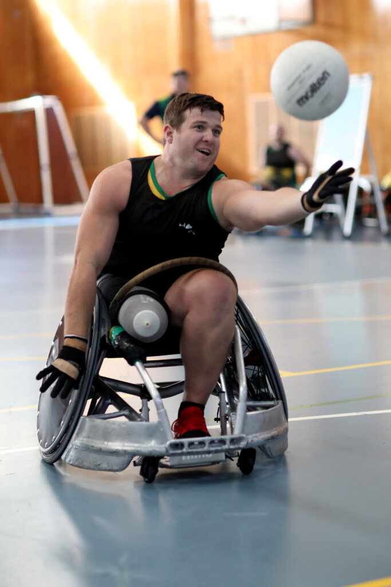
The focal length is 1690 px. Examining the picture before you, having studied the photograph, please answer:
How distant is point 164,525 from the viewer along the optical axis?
178 inches

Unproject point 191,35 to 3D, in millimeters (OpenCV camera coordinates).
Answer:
(-91, -5833, 38219)

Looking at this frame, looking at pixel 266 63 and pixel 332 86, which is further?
pixel 266 63

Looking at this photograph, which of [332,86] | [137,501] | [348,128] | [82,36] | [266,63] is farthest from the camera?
[82,36]

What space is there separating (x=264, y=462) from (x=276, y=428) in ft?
0.40

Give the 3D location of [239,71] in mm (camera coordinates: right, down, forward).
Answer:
(940, -4779, 36500)

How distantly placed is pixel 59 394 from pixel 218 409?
0.61 meters

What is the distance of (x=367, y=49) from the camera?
32.0 meters

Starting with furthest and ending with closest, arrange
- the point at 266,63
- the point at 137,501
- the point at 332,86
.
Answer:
the point at 266,63, the point at 332,86, the point at 137,501

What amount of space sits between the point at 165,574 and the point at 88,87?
39.1 meters

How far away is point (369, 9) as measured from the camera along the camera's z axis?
31.7 metres

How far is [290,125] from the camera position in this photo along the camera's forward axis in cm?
3503

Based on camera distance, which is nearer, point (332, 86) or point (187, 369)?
point (187, 369)

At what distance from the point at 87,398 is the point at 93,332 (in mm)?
228

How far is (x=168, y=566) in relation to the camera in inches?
157

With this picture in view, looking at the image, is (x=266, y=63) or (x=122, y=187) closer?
(x=122, y=187)

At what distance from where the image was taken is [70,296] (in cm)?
551

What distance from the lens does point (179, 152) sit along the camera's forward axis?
18.9ft

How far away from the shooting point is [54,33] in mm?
43594

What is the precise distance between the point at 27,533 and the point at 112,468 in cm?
85

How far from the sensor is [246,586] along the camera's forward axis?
12.4 ft

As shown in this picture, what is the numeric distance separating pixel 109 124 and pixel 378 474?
121ft

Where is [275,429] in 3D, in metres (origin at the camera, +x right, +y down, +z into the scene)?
(0.26, 0.45, 5.60)
